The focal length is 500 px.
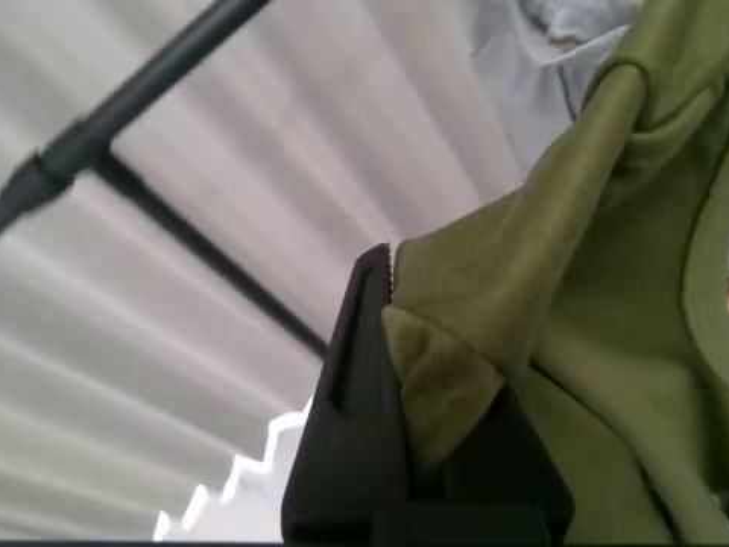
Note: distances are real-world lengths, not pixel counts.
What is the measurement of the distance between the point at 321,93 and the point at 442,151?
14.02 inches

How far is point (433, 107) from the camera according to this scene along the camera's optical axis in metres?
1.145

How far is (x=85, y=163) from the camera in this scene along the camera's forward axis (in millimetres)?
350

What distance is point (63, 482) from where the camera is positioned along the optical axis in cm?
133.9

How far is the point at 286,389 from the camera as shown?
1.487 meters

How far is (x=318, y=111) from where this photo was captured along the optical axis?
40.64 inches

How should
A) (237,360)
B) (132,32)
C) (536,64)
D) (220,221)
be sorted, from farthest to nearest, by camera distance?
1. (237,360)
2. (220,221)
3. (132,32)
4. (536,64)

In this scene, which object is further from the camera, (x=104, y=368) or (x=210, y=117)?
(x=104, y=368)

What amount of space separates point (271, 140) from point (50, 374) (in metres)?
0.772

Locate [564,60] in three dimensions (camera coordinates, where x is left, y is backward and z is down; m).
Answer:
(-0.177, -0.437, -0.189)

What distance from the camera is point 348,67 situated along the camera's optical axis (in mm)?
1006

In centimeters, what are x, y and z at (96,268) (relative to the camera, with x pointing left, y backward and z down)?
(58.7, -105.8, -1.1)

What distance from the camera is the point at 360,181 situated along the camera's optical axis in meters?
1.168

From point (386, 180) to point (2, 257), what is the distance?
2.761 feet

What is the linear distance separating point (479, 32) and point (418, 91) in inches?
25.96

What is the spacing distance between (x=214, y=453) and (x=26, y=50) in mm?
1184

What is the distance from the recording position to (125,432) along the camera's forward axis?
1.330 m

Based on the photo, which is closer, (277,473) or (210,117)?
(210,117)

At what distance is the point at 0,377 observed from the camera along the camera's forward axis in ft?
3.608

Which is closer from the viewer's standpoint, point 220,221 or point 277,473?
point 220,221

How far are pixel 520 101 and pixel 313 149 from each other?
64.2 centimetres

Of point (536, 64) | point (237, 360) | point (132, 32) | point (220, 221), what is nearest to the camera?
point (536, 64)

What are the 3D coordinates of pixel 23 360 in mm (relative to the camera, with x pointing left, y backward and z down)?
(786, -1103, 202)
